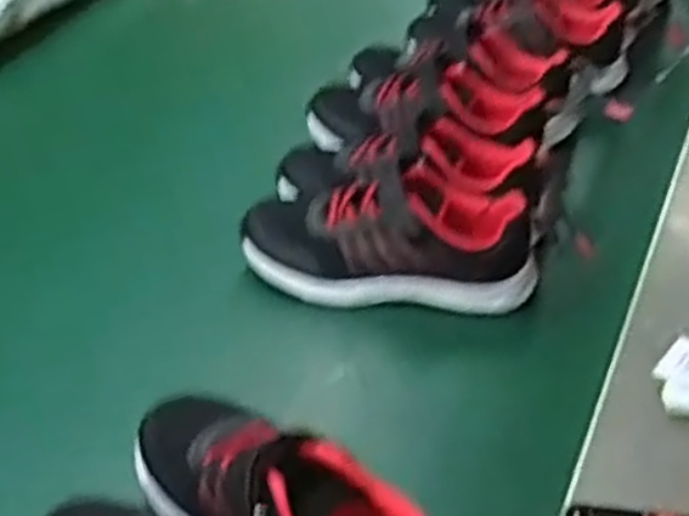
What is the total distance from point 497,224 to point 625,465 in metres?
0.226

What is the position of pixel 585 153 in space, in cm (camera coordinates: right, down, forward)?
(25.2, -10.9, 100.8)

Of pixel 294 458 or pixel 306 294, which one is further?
pixel 306 294

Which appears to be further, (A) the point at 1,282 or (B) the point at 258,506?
(A) the point at 1,282

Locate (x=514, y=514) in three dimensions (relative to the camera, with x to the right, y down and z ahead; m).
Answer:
(0.122, 0.184, 0.681)

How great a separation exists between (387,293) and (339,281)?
0.127 feet

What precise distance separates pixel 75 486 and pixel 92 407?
72 millimetres

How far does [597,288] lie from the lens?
2.538ft

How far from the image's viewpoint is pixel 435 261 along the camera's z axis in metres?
0.747

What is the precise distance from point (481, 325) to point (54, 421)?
1.201 feet

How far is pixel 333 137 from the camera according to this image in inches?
37.68

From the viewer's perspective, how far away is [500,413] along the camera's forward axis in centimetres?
73.7

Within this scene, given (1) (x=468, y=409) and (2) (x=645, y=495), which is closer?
(2) (x=645, y=495)

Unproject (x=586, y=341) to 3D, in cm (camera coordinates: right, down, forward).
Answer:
(18.8, 6.5, 74.4)

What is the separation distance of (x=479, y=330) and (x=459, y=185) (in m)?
0.120

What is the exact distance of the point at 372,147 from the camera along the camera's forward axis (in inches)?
32.86

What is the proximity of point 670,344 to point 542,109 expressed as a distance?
0.297m

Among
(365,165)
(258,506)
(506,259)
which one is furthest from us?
(365,165)

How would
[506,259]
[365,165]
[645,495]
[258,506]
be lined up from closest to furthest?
[258,506] < [645,495] < [506,259] < [365,165]

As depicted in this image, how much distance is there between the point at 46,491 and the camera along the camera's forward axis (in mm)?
787

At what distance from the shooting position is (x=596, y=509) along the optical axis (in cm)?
55.7

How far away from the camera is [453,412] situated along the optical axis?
749 millimetres

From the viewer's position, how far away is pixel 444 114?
2.872 feet
